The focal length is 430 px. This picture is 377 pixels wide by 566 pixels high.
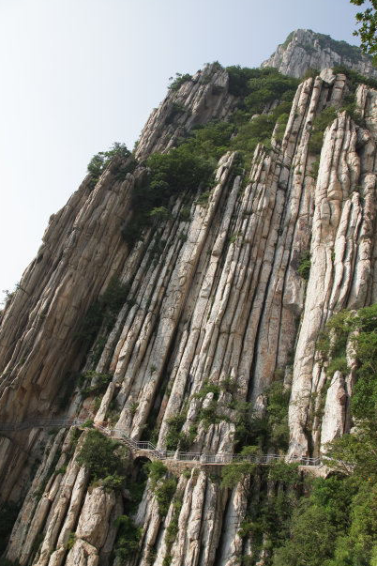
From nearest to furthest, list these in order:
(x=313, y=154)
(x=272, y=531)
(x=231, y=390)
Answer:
(x=272, y=531)
(x=231, y=390)
(x=313, y=154)

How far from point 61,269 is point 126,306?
6814 millimetres

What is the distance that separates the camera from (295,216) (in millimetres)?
39980

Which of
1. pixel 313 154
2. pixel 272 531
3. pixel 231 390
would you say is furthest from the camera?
pixel 313 154

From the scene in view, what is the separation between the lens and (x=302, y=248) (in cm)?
3740

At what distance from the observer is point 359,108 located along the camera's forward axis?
45909mm

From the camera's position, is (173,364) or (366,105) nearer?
(173,364)

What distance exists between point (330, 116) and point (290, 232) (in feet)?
48.8

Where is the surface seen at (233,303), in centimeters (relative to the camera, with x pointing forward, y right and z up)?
(3485, 367, -166)

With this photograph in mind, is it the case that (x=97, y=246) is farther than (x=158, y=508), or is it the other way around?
(x=97, y=246)

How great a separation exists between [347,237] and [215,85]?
47.0 metres

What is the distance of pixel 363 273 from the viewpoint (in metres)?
30.3

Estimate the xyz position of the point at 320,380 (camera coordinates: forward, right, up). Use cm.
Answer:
(2750, 839, -621)

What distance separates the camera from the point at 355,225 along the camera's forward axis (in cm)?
3345

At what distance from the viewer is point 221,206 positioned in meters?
42.9

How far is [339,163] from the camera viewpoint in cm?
3912

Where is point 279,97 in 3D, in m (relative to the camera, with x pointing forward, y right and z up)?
(64.53, 13.69, 27.80)

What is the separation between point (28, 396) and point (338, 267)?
2599cm

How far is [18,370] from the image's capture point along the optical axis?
34022mm

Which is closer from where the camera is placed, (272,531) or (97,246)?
(272,531)

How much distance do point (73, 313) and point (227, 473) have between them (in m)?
20.5

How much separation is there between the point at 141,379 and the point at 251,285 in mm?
11872

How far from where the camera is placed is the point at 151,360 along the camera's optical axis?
34.5m
